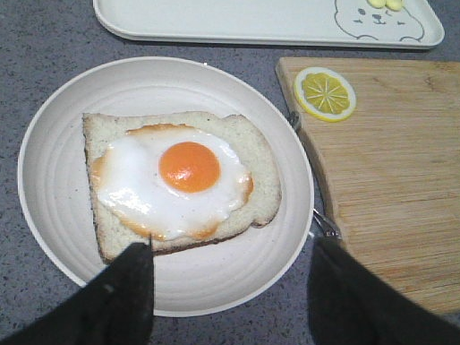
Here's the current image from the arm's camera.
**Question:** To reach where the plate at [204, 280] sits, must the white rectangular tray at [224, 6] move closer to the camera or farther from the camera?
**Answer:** closer

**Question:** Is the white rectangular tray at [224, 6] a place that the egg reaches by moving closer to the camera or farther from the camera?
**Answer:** farther

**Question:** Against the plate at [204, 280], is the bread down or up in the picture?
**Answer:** up

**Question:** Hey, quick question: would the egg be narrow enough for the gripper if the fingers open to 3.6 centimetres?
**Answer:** no

